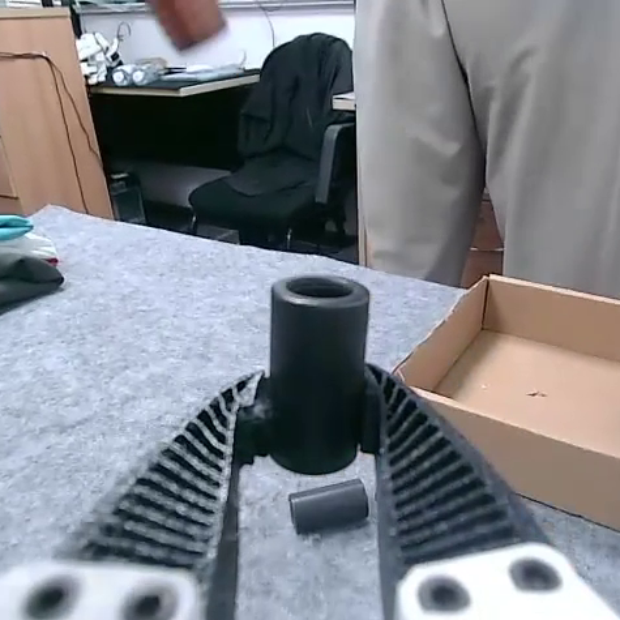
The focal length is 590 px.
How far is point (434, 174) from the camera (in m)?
0.685
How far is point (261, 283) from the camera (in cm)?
48.9
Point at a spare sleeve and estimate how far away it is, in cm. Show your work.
Location: (328, 504)
Endpoints: (291, 517), (367, 500)
Size in pixels = √((367 - 291)² + (517 - 500)²) = 78 px
Real size ≈ 3.4 cm
Depth = focal length × real size / size in pixels = 590 × 3.4 / 78 = 25.7 cm
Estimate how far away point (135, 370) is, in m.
0.388
